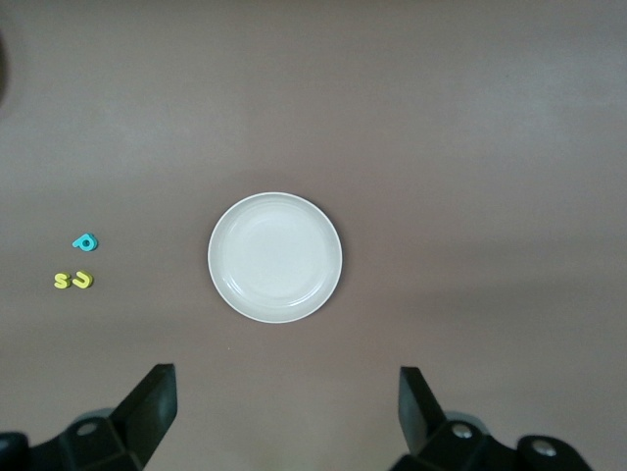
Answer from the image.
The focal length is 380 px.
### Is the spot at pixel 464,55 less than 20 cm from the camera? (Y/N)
N.

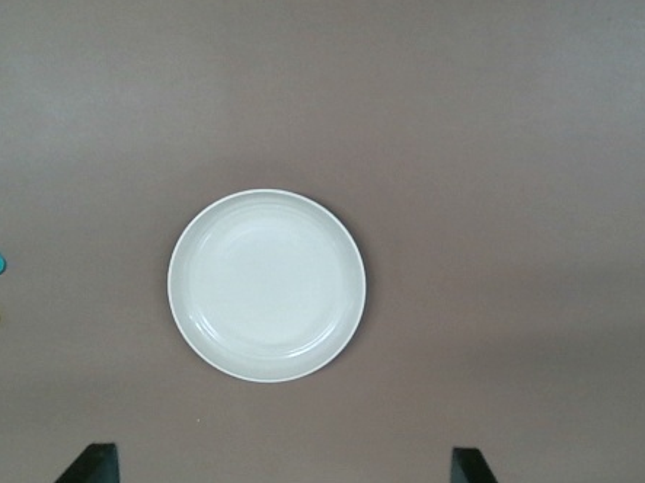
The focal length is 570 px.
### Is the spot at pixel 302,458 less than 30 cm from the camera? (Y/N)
N.

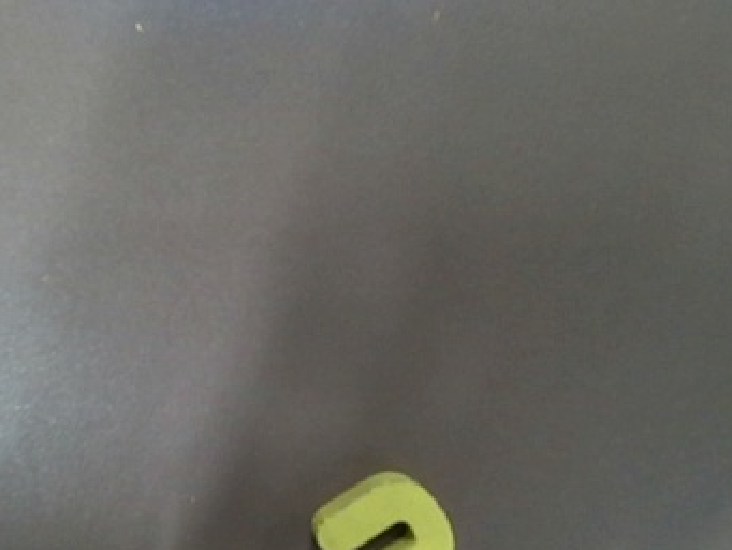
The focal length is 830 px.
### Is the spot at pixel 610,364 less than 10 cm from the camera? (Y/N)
N.

